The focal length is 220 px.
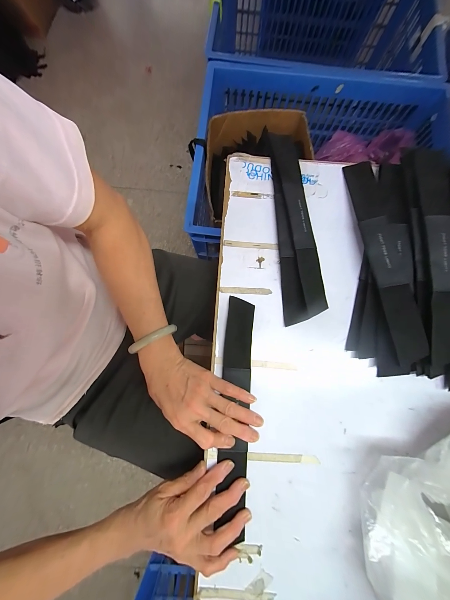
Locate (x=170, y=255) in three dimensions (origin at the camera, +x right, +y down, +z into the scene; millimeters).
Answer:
(-104, -85, 426)

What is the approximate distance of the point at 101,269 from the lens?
269 mm

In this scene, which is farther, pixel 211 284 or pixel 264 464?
pixel 211 284

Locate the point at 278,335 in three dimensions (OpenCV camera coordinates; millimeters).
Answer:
(77, 52, 324)

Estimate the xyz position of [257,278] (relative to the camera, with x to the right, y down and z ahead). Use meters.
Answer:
(0.048, -0.032, 0.338)

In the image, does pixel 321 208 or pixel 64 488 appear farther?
pixel 64 488

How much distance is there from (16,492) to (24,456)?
124 millimetres

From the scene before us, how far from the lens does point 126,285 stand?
0.906ft

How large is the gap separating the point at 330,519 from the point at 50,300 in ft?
1.356

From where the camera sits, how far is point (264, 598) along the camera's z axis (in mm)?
265

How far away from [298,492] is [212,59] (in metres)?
1.146

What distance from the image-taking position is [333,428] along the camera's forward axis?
0.303 m

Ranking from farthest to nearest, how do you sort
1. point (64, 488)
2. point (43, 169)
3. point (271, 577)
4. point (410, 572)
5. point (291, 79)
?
point (64, 488) → point (291, 79) → point (271, 577) → point (410, 572) → point (43, 169)

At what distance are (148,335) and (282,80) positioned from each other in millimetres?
973

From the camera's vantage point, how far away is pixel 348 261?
34.1cm

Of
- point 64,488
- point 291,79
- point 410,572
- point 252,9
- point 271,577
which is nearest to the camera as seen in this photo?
point 410,572

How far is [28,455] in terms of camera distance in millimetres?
988

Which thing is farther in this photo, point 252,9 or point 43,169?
point 252,9

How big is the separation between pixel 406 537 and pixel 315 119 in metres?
1.188

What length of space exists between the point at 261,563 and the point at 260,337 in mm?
271

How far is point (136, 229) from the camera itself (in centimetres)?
27.3

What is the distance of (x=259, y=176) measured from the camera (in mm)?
370

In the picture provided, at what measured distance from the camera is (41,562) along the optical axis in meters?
0.245
